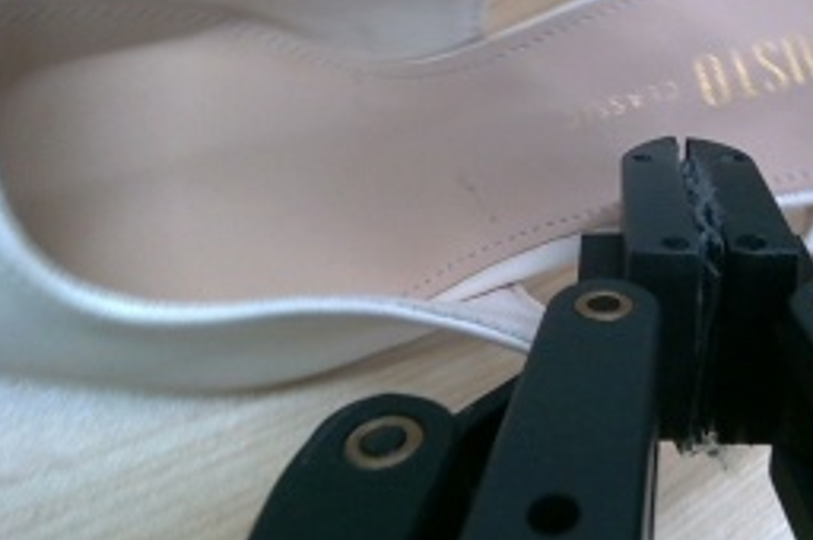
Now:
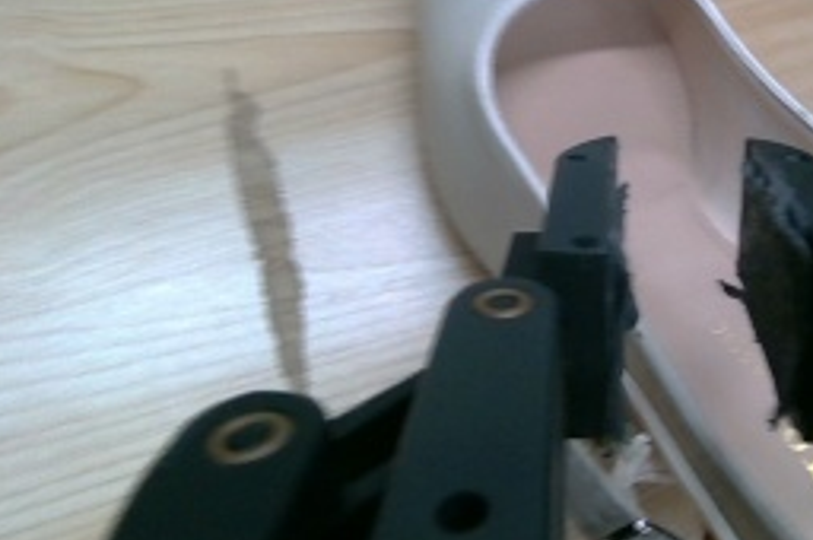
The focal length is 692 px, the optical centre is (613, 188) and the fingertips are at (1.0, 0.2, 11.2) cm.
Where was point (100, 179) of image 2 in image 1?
out of view
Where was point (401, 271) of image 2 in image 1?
[137, 455]
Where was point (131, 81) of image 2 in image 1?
out of view
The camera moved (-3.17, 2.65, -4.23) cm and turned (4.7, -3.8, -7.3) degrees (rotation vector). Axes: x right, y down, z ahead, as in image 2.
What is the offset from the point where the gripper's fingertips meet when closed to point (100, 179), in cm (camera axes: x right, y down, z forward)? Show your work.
Same point in image 1: out of view, so can't triangulate
Estimated depth ≈ 15.2 cm
Right of the camera = (x − centre x) × depth ÷ focal length = (100 − 613) × 15.2 ÷ 692 = -11.3 cm
Down from the camera = (y − centre y) × depth ÷ focal length = (179 − 188) × 15.2 ÷ 692 = -0.2 cm
From the fingertips = (right, down, depth) − fingertips = (-11.3, -0.2, 15.2) − (1.0, 0.2, 11.2) = (-12.3, -0.4, 4.0) cm
Between the fingers? no
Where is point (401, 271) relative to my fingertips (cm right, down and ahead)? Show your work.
Same point in image 1: (137, 455)
Lens distortion: small
Corrected for the turn = (137, 455) rotated by (-4.7, 3.8, 7.3) degrees = (156, 449)
Disparity in x = 156 − 401 = -245 px
Pixels from centre = 156 − 613 = -457 px
Depth = (focal length × move right − pixels from centre × move ahead) ÷ disparity = (692 × (-3.17) − (-457) × (-4.23)) ÷ (-245) = (-2193.64 − 1933.11) ÷ (-245) = -4126.75 ÷ (-245) = 16.8 cm
Right of the camera = (x − centre x) × depth ÷ focal length = (401 − 613) × 16.8 ÷ 692 = -5.1 cm
Down from the camera = (y − centre y) × depth ÷ focal length = (271 − 188) × 16.8 ÷ 692 = 2.0 cm
From the fingertips = (right, down, depth) − fingertips = (-5.1, 2.0, 16.8) − (1.0, 0.2, 11.2) = (-6.1, 1.8, 5.6) cm
Between the fingers? no
